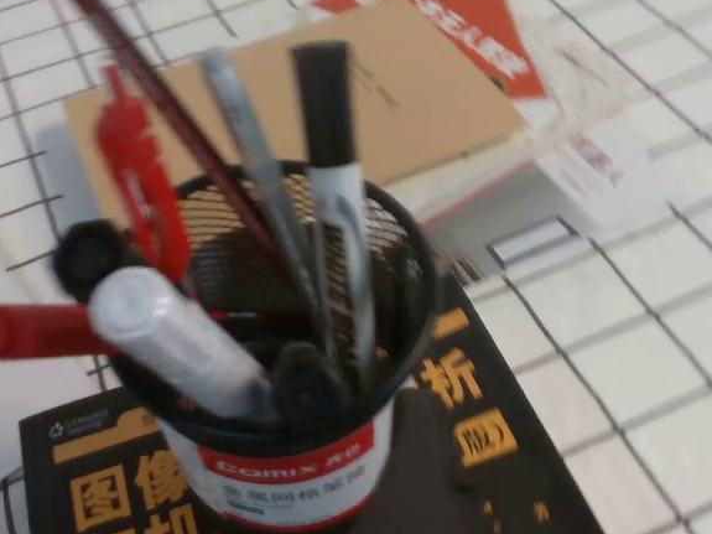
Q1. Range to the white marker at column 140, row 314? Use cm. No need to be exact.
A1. 12

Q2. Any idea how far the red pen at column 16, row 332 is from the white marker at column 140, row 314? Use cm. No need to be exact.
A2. 3

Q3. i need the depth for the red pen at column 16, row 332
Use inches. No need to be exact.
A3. 6

